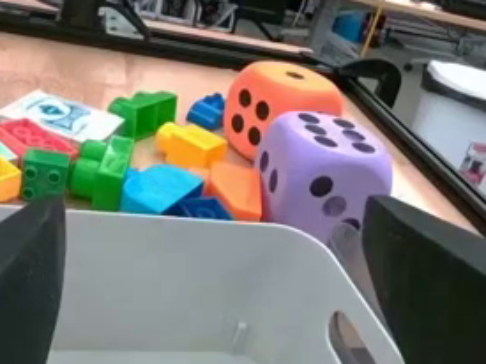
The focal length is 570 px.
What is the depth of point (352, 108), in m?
0.719
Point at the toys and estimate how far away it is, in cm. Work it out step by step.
Location: (37, 161)
Edge pixels: (22, 174), (68, 174)
Span in the image = 68 - 22 = 46 px
Actual span: about 3.2 cm
Distance from the camera = focal length * actual span / span in the image = 570 * 3.2 / 46 = 39.7 cm
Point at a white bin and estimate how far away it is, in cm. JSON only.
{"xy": [124, 313], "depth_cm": 28.0}
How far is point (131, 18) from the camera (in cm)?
75.7
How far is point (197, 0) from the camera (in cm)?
239.1
